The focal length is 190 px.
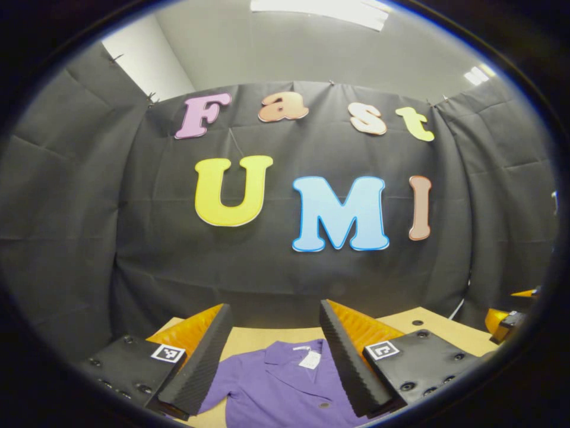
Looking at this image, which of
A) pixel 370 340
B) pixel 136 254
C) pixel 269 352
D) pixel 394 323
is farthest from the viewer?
pixel 136 254

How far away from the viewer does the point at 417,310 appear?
694 mm

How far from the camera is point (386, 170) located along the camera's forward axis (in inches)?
32.14

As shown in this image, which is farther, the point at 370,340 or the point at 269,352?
the point at 269,352

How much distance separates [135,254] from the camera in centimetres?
74.3

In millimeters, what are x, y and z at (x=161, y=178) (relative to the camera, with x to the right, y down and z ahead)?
(-648, -221, 832)

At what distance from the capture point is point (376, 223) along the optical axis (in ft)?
2.49

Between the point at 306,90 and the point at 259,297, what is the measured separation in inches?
52.81

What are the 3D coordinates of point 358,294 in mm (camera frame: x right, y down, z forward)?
(331, 398, 723)

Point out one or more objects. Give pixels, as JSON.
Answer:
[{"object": "purple shirt", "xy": [275, 386]}]

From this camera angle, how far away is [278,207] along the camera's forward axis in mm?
791

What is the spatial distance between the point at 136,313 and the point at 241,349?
738 mm

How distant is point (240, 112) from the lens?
926 mm

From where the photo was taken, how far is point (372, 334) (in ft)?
0.26

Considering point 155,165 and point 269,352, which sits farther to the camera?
point 155,165

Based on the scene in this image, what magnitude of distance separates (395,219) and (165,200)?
109.5cm

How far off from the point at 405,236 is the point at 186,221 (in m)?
1.02

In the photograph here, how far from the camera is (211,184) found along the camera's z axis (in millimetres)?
815
